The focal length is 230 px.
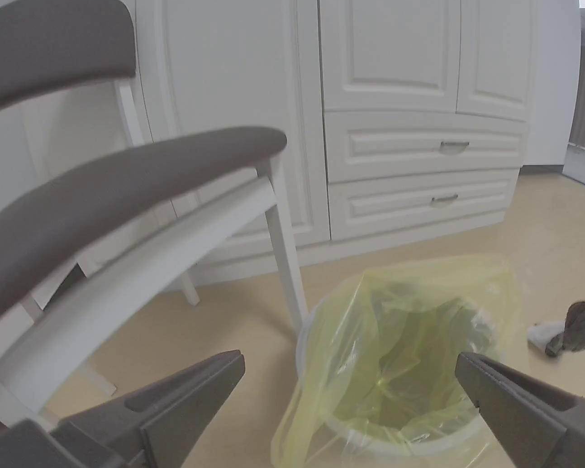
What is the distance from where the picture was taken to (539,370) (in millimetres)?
265

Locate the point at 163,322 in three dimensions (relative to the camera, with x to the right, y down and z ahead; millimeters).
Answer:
(-373, 240, 617)

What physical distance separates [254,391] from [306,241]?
412 millimetres

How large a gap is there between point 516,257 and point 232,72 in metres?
1.00

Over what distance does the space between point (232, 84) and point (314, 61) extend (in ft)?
0.61

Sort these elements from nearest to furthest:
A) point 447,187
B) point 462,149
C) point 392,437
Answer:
point 392,437, point 462,149, point 447,187

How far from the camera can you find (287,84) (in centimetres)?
47.6

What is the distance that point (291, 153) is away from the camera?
0.56m

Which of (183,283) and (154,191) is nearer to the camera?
(154,191)

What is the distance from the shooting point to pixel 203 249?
21.7cm

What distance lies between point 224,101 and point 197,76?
8.2 centimetres

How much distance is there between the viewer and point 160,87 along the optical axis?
0.45 meters

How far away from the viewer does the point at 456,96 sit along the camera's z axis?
0.50m

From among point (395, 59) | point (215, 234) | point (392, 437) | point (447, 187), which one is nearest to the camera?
point (392, 437)

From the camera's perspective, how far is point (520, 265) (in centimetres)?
53.0

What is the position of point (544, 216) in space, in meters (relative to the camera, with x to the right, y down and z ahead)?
(1.235, -0.104, 0.740)

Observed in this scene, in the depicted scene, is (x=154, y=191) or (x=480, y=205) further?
(x=480, y=205)

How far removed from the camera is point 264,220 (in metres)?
0.64

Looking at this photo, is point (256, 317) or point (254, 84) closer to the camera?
point (254, 84)

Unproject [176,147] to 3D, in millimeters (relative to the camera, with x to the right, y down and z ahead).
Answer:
(-93, -67, 175)

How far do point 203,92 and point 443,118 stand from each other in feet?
2.01

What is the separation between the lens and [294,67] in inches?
18.04

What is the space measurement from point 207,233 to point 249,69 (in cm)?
42.3
